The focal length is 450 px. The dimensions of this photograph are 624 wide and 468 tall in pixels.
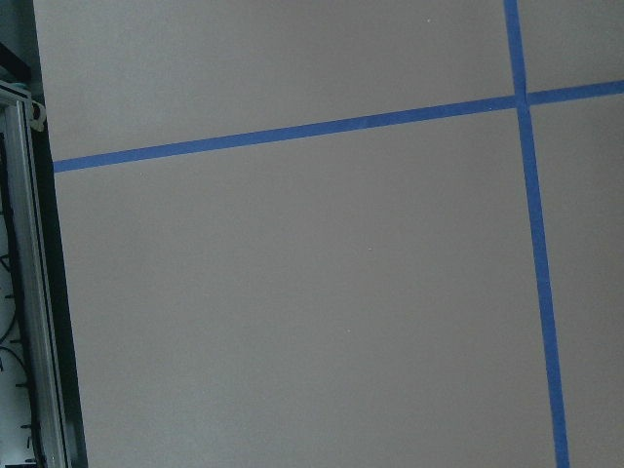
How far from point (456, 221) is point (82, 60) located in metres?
0.36

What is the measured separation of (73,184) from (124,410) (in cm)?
21.4

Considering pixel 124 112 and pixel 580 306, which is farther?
pixel 124 112

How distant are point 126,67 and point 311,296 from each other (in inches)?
10.43

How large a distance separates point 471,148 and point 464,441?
9.63 inches

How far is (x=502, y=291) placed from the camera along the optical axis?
374 millimetres

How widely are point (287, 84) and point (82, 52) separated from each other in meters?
0.19

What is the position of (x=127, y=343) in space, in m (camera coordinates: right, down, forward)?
(-0.170, 0.099, 0.417)

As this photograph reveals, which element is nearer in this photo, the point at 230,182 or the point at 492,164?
the point at 492,164

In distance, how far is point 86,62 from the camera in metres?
0.41

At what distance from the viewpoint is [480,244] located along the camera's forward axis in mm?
375

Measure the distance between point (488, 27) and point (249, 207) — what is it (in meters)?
0.25

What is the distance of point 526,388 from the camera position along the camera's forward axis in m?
0.37

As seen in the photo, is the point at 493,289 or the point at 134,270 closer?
the point at 493,289

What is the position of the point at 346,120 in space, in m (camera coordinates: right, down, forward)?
(0.029, -0.099, 0.386)

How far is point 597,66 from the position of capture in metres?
0.36

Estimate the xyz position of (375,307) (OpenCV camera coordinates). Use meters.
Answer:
(0.054, 0.061, 0.388)

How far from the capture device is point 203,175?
40.4cm

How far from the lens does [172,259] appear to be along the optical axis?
1.344 ft

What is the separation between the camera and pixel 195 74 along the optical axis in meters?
0.40

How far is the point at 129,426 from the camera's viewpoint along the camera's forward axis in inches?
16.52
